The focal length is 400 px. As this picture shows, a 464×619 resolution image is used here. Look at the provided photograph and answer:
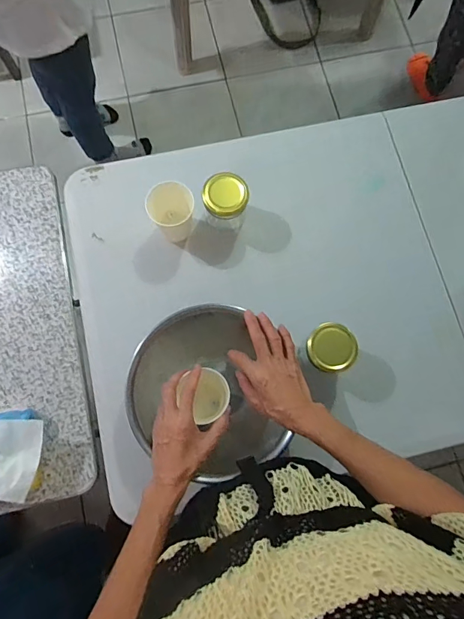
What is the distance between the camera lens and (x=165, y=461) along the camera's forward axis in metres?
0.493

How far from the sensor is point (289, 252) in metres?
0.700

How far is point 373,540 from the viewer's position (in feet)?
0.988

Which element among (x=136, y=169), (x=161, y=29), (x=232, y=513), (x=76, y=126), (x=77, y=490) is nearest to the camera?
(x=232, y=513)

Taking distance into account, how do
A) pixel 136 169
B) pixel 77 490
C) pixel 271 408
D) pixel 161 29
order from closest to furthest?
pixel 271 408 → pixel 77 490 → pixel 136 169 → pixel 161 29

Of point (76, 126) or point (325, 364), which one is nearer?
point (325, 364)

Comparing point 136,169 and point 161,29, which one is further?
point 161,29

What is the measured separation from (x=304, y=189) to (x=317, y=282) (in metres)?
0.183

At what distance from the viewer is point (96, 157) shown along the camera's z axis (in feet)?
4.361

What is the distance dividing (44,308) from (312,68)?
1.432m

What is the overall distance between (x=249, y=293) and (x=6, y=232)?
453mm

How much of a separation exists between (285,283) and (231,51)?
136.9 centimetres

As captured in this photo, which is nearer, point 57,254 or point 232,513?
point 232,513

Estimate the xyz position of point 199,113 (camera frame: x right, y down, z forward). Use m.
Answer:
(-0.121, -0.741, 1.524)

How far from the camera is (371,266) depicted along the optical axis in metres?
0.709

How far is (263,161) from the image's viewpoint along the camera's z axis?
2.456 ft

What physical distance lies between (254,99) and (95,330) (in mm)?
1272

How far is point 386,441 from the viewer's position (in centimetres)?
61.3

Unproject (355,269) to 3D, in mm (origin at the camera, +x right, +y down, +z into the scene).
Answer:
(220, -71, 715)

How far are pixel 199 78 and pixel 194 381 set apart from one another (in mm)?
1393

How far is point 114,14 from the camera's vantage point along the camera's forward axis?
1602 mm

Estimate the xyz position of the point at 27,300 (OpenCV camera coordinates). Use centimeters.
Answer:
(-35.6, -1.6, 69.9)

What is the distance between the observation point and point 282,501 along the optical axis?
1.439 feet
